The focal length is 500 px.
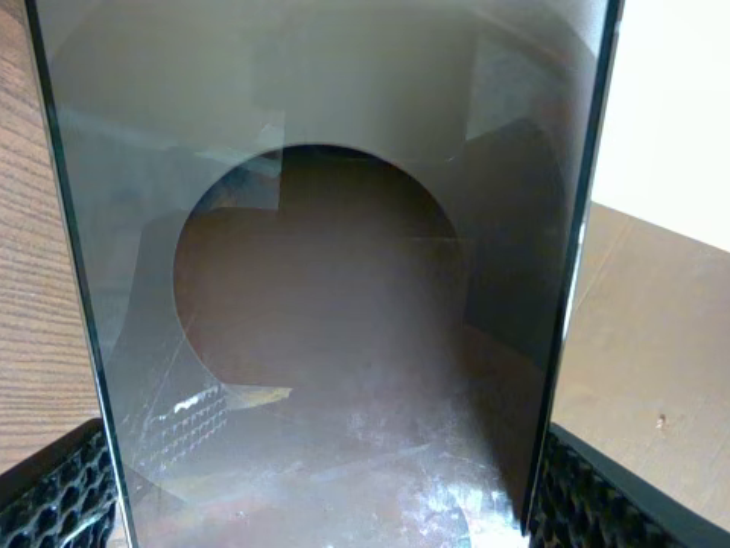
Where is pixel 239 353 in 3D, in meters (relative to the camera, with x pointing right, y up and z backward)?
(-0.021, -0.013, -0.081)

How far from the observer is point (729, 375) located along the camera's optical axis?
80.2cm

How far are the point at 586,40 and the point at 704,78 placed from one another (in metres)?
0.579

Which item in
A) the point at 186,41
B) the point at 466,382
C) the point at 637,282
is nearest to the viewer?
the point at 186,41

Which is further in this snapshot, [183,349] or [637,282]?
[637,282]

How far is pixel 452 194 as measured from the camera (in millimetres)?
74

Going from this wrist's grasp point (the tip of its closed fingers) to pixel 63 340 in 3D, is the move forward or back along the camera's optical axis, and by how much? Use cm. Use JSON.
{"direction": "forward", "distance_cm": 11.1}

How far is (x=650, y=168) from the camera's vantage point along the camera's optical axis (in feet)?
2.431

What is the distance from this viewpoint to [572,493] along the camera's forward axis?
0.084 m

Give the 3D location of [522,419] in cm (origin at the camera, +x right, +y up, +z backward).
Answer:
(2.7, -2.5, -8.8)

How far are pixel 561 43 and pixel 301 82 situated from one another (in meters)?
0.035

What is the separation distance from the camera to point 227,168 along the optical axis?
7.1 centimetres

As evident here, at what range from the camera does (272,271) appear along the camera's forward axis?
7.7 cm

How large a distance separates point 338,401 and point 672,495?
0.909 m

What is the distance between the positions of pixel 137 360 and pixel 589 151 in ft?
0.254

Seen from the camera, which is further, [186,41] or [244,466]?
[244,466]

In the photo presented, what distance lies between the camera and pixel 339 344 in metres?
0.082

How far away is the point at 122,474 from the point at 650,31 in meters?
0.590

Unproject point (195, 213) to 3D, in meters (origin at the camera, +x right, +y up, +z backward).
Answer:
(-0.026, 0.009, -0.073)

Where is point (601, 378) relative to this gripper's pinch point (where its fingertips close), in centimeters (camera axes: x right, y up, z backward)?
(40.5, -14.2, -76.6)

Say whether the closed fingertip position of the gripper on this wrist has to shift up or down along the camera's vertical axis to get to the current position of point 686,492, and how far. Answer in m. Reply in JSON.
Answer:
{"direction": "down", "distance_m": 0.299}

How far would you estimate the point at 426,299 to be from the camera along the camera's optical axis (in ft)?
0.262

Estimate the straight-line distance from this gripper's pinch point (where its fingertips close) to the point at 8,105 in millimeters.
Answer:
144

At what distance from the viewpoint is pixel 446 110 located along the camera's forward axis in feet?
0.229

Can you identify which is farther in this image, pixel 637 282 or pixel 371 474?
pixel 637 282

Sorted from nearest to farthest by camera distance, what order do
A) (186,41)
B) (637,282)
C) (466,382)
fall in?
(186,41), (466,382), (637,282)
